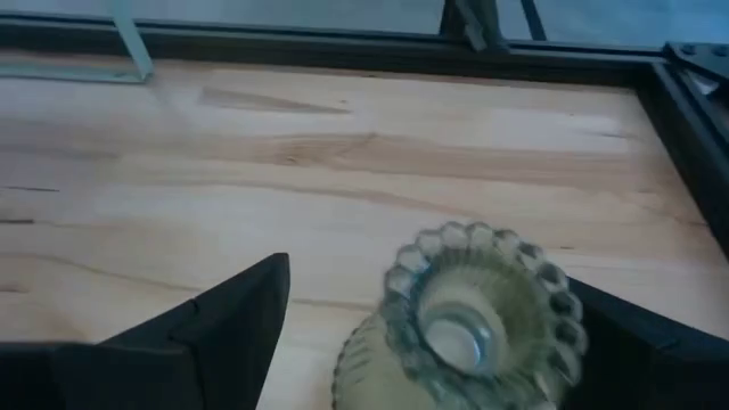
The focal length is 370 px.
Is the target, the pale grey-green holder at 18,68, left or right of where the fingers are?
left
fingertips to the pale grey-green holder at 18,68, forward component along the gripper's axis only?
0.188 metres
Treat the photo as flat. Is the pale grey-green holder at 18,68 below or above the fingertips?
above
